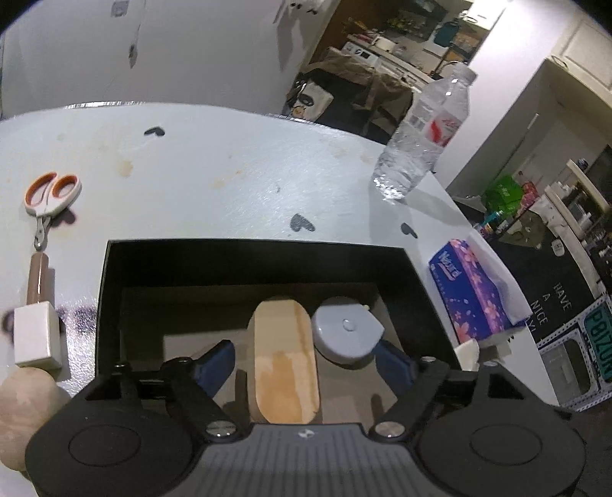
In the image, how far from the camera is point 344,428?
62 millimetres

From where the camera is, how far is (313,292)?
21.3cm

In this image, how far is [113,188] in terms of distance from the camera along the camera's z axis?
21.8 centimetres

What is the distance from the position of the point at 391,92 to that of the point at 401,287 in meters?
0.98

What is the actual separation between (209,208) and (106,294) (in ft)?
0.52

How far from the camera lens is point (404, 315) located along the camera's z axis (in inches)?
8.05

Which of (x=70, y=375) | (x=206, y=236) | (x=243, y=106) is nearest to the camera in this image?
(x=70, y=375)

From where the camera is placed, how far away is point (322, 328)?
0.20 m

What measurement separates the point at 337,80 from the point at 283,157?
2.312 ft

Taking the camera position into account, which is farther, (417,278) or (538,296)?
(538,296)

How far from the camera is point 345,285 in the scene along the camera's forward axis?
223 mm

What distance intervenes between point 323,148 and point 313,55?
70.6 centimetres

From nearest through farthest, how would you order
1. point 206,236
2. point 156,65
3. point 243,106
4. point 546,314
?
point 206,236 → point 156,65 → point 243,106 → point 546,314

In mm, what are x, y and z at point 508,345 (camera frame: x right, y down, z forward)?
(278, 91, 311)

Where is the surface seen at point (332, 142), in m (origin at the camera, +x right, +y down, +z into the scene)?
(0.044, -0.227, 0.432)

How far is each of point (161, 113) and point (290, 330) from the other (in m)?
0.35

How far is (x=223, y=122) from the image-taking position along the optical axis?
351mm

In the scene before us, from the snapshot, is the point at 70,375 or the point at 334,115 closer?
the point at 70,375

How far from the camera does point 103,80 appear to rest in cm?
57.8

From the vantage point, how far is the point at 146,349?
0.16 metres

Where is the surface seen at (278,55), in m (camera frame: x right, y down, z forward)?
(-0.091, -0.757, 0.744)

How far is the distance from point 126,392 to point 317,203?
0.915 ft

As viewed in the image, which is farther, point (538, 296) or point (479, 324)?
point (538, 296)
